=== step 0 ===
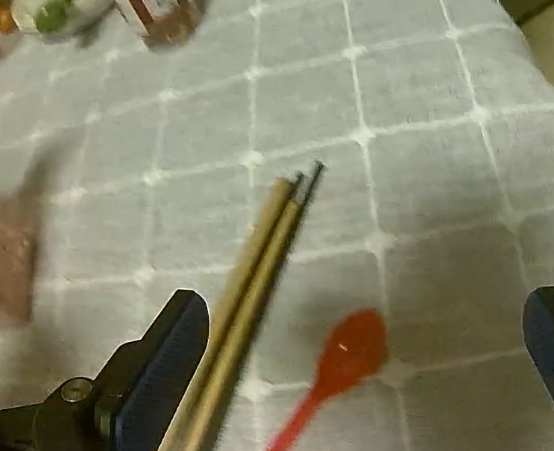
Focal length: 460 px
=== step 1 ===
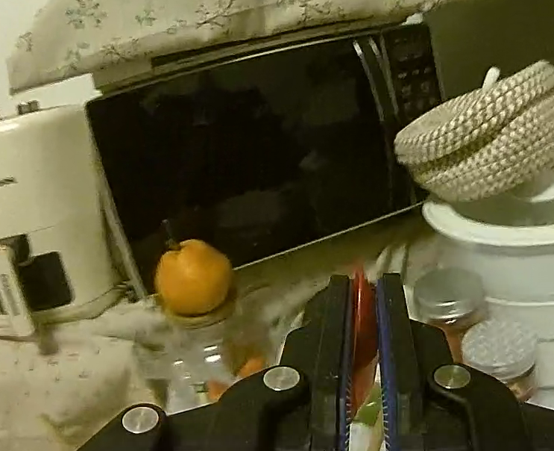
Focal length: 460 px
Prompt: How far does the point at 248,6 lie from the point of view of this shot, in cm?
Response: 46.8

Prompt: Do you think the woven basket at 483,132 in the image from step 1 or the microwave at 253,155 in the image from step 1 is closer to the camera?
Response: woven basket

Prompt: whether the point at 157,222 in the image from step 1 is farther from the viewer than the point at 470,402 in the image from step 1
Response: Yes.

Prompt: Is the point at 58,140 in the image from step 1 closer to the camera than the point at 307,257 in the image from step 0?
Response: No.

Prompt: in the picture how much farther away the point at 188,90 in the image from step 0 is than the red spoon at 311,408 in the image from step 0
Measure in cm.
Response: 12.3

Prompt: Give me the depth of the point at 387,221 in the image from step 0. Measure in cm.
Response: 24.1

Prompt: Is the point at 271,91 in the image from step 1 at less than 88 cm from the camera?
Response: Yes.

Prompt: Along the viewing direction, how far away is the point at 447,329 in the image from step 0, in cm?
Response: 20.7

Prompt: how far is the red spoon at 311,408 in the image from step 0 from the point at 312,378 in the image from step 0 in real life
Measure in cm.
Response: 1.6

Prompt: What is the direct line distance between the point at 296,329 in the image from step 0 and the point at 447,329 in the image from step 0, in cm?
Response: 7.6

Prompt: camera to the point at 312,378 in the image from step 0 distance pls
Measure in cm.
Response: 22.0

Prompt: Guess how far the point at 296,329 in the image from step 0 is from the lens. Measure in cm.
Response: 23.4

